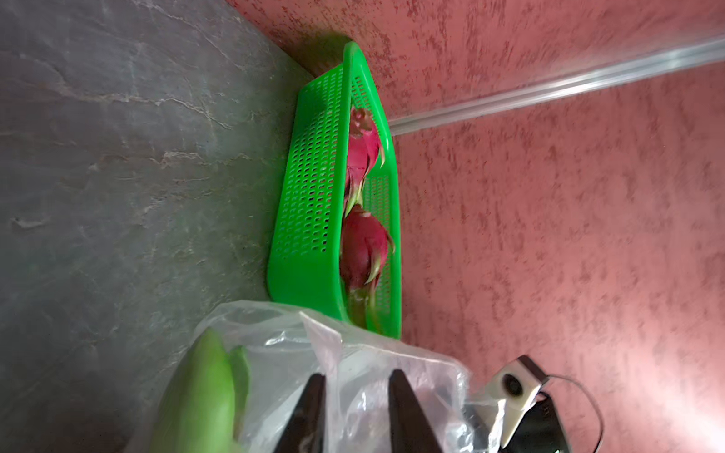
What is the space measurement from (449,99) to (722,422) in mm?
880

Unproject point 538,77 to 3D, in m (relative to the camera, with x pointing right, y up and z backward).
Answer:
(0.393, 0.312, -0.677)

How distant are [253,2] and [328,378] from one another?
14.75 inches

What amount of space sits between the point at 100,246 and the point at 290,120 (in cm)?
28.2

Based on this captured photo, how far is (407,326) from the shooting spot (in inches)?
34.03

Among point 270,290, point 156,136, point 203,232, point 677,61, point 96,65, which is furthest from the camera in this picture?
point 677,61

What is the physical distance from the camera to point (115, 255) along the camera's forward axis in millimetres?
185

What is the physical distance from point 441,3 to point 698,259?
770mm

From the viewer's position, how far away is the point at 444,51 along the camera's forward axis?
48.9 centimetres

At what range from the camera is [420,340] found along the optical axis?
855 mm

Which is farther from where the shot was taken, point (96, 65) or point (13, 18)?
point (96, 65)

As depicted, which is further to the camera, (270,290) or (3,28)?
(270,290)

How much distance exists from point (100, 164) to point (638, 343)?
989 millimetres

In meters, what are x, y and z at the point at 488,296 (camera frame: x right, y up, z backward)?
(0.324, -0.168, -0.799)

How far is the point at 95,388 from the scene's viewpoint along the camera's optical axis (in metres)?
0.169

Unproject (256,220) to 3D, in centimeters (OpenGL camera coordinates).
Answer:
(-11.1, 0.6, -32.0)

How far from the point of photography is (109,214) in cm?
18.4

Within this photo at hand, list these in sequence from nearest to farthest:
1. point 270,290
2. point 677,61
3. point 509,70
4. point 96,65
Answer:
point 96,65
point 270,290
point 509,70
point 677,61

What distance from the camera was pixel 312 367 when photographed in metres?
0.121

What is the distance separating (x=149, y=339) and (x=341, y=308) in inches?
5.48

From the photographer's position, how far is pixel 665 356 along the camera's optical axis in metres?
0.700

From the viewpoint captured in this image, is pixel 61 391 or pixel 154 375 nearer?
pixel 61 391

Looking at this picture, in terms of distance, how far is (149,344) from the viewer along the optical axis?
20.0 cm
